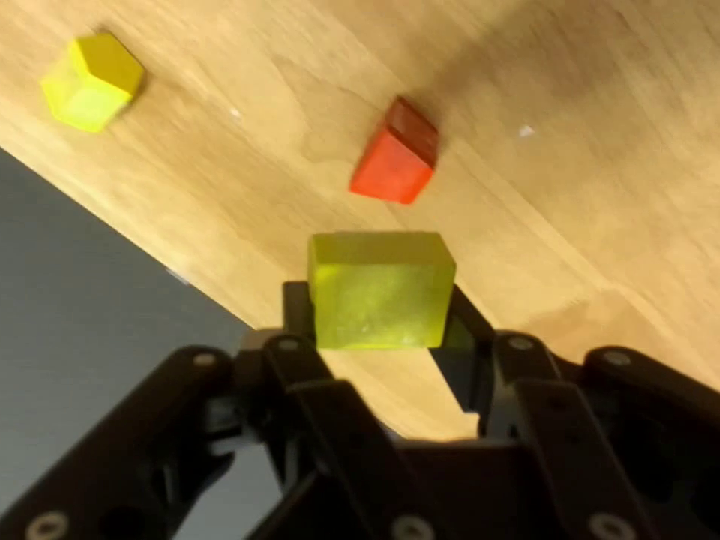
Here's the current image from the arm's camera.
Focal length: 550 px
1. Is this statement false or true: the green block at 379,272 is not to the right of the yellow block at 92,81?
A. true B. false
B
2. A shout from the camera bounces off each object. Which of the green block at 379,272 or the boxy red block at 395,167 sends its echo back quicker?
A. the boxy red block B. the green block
B
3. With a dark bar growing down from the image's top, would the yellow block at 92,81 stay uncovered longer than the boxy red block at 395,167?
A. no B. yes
A
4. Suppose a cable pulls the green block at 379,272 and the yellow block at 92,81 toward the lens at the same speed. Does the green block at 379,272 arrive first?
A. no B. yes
B
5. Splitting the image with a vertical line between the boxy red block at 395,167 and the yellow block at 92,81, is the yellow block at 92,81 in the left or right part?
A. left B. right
A
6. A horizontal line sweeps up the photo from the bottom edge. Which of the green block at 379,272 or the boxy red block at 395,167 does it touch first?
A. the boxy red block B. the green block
B
